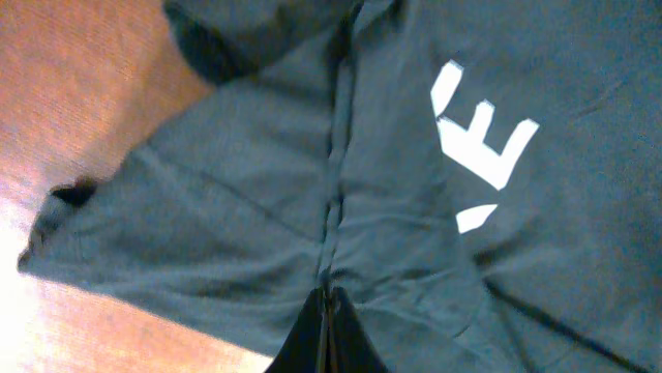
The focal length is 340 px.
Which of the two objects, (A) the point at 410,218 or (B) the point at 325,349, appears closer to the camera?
(B) the point at 325,349

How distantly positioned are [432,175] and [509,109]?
0.068 meters

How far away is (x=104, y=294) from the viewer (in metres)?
0.189

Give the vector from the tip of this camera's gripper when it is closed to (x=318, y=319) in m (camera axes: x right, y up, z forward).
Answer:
(-0.002, 0.005, -0.022)

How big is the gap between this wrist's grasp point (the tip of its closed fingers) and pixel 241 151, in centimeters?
11.5

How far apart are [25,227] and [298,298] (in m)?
0.156

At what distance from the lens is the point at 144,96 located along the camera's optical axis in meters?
0.181

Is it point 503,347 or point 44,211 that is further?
point 503,347

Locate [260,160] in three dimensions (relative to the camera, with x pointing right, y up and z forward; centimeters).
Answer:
(-4.0, 1.5, 18.8)

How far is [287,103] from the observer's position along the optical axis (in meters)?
0.190

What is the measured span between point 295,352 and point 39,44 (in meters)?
0.204

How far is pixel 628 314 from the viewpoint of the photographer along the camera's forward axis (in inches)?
10.93

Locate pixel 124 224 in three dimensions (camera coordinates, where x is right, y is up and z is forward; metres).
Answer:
(-0.115, -0.021, 0.186)

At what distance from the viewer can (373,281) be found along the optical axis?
8.63 inches

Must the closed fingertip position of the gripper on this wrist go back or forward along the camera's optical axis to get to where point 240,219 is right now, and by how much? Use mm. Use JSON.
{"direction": "forward", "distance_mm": 100}

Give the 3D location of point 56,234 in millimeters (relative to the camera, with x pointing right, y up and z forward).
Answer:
(-149, -26, 180)

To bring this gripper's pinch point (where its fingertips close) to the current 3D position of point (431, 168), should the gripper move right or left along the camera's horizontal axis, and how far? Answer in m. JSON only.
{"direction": "right", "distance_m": 0.066}

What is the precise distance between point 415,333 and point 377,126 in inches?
5.80

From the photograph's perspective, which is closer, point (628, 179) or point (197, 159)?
point (197, 159)

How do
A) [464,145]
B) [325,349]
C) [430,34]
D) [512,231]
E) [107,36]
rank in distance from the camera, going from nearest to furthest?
1. [325,349]
2. [107,36]
3. [430,34]
4. [464,145]
5. [512,231]

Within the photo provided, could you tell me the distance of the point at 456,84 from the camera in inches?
8.20

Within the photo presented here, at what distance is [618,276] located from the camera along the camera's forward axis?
10.61 inches

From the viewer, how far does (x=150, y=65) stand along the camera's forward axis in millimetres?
179

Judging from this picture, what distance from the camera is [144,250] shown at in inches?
7.44

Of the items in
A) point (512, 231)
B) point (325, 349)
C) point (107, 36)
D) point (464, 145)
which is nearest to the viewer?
point (325, 349)

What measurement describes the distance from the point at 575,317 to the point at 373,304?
176 millimetres

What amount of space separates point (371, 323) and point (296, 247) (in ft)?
0.257
